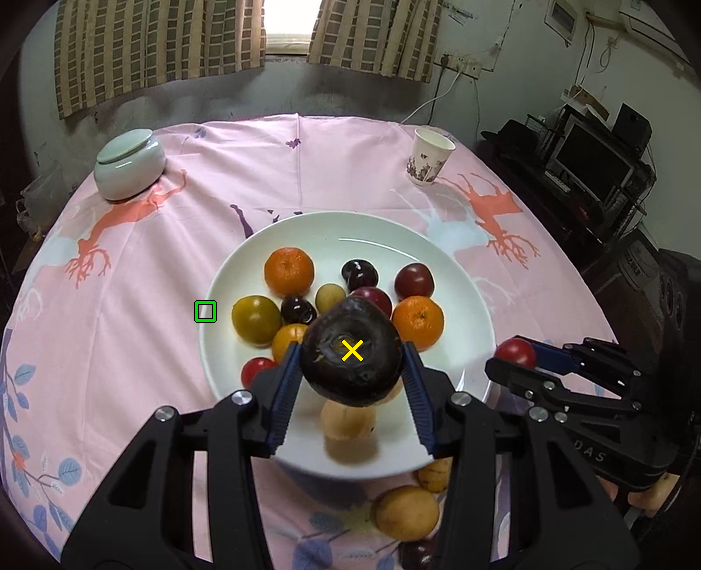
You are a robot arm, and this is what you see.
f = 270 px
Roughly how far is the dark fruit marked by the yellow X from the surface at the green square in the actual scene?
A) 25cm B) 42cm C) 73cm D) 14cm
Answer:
D
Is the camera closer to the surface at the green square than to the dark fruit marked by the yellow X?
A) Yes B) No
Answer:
B
